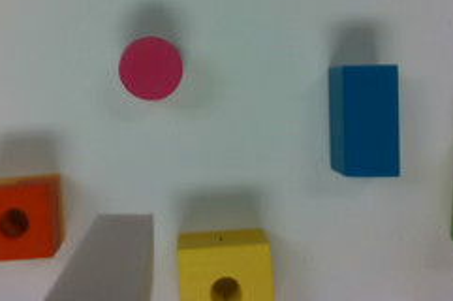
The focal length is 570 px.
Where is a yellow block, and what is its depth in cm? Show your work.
Pixel: (224, 266)
Edges: (179, 265), (271, 265)
Size in pixels = 271 - 179 = 92 px
True size ≈ 4.8 cm
Distance = focal length × true size / size in pixels = 570 × 4.8 / 92 = 29.7 cm
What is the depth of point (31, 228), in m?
0.31
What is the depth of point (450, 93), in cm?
33.3
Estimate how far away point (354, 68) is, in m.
0.31
